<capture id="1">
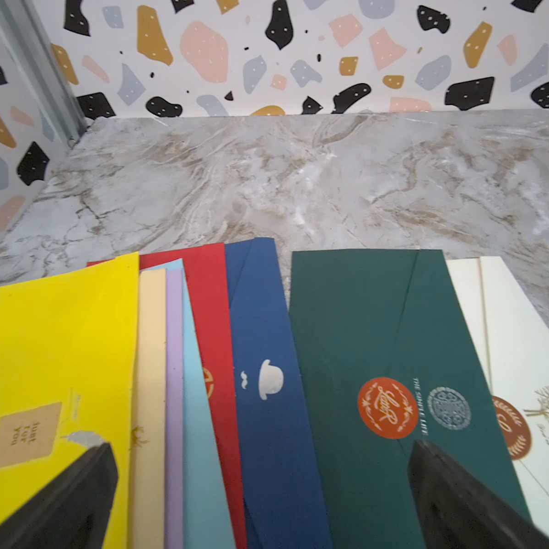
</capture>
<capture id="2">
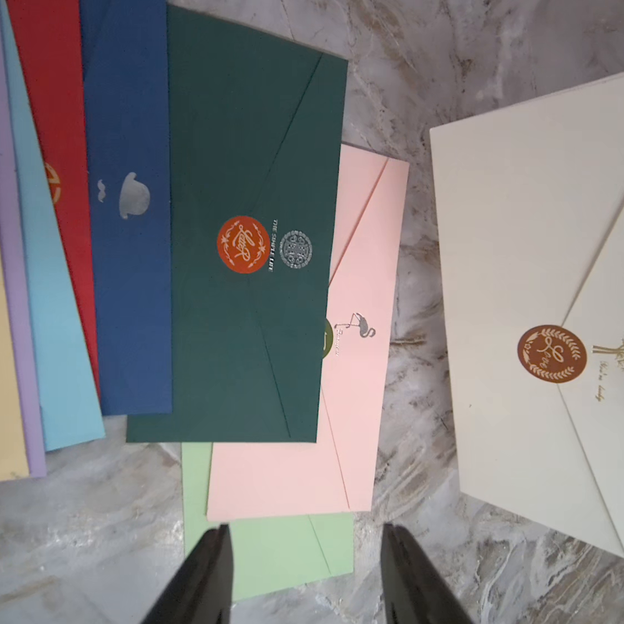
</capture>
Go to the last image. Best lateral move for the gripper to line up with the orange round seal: right.
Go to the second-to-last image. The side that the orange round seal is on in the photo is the right.
